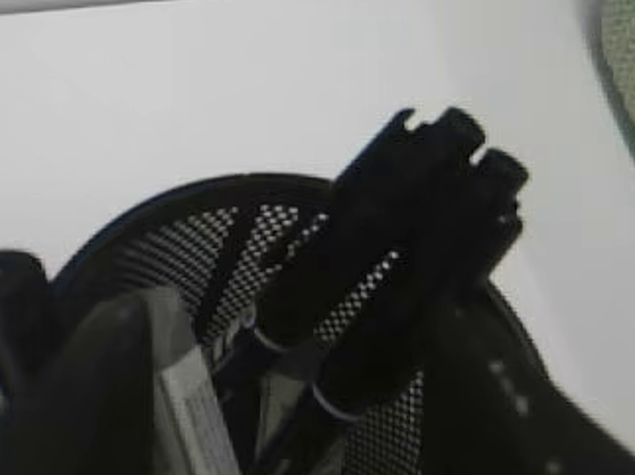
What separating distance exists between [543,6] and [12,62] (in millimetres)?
174

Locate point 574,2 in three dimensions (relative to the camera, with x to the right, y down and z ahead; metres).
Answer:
(0.087, -0.080, 0.327)

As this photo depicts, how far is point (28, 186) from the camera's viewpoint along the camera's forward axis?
9.76 inches

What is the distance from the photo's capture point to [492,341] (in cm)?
10.7

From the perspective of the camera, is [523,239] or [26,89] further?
[523,239]

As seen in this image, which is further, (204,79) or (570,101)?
(570,101)

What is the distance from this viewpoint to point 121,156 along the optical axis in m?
0.258

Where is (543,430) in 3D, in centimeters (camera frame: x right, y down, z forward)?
(2.0, 1.7, 9.0)

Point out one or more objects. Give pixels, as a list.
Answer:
- pens [373,347]

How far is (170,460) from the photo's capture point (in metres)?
0.120

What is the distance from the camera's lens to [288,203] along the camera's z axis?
15.2 cm

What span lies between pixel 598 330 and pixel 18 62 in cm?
17.5

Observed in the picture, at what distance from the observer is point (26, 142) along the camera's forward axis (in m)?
0.253

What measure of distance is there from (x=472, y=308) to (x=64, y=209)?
0.506 feet

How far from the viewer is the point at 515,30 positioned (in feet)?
1.034

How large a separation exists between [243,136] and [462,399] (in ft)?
0.583

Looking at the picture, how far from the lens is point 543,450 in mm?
87

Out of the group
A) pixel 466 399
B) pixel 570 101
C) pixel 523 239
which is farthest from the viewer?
pixel 570 101
